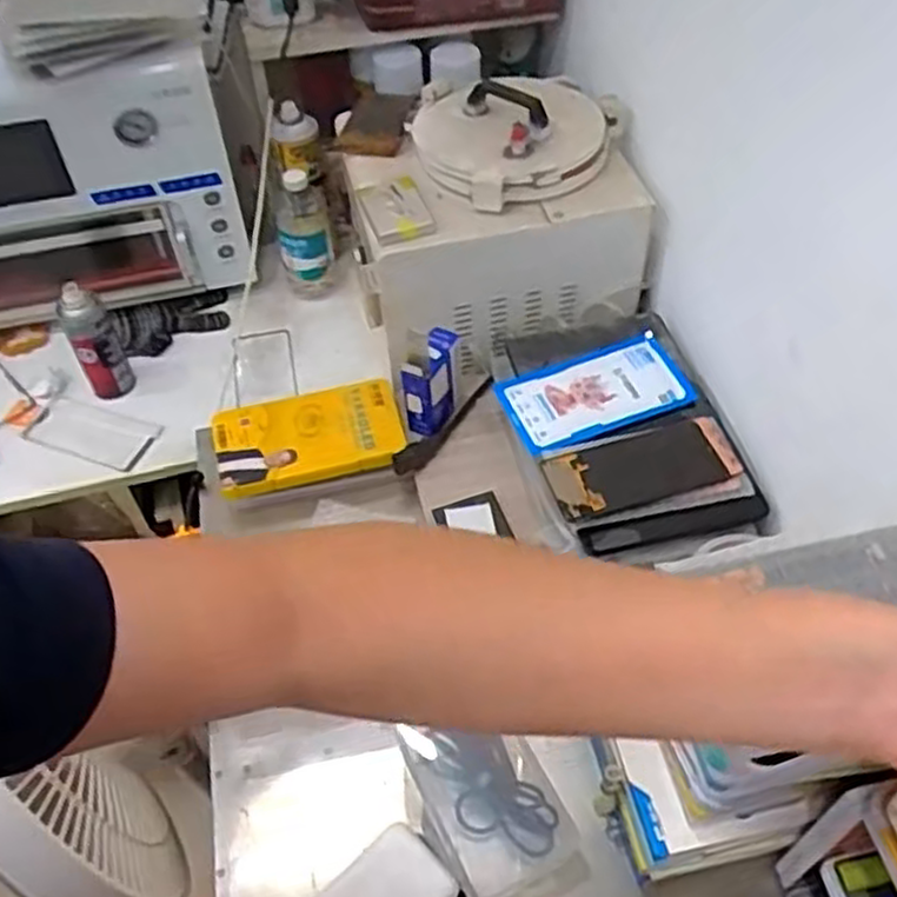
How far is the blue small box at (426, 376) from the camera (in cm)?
89.4
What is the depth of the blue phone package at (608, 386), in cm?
85.9
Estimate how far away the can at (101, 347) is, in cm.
101.1
